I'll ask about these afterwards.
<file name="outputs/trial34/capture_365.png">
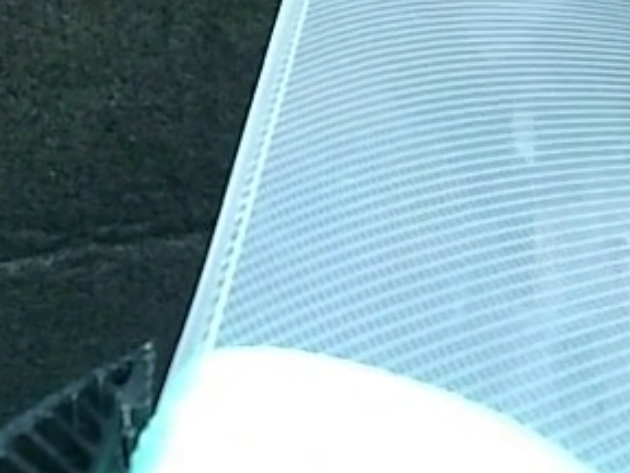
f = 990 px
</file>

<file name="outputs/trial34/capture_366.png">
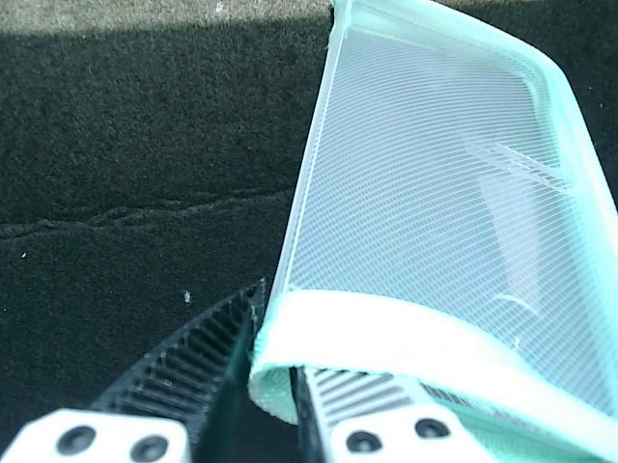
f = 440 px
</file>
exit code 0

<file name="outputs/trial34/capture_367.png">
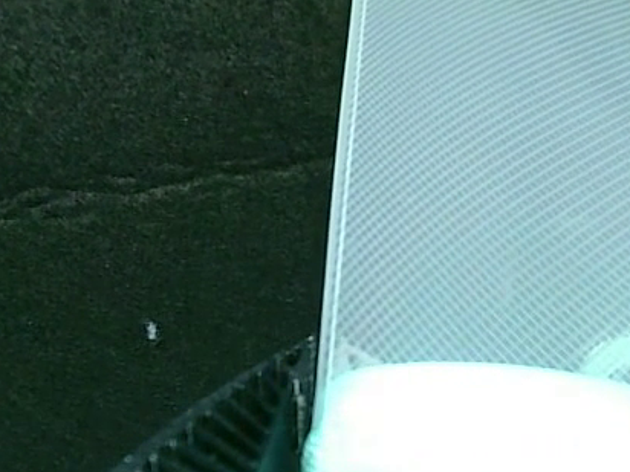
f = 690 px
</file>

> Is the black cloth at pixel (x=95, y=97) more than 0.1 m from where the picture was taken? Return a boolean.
true
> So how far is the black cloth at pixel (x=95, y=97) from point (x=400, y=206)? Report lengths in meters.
0.111 m
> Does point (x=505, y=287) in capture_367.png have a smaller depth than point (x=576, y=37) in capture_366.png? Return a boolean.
true
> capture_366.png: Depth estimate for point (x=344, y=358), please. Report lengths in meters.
0.095 m
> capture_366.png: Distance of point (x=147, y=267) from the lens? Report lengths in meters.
0.241 m
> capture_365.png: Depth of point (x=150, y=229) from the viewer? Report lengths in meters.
0.253 m
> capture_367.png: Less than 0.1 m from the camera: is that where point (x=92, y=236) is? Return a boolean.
false
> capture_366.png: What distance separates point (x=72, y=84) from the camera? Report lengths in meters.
0.221 m
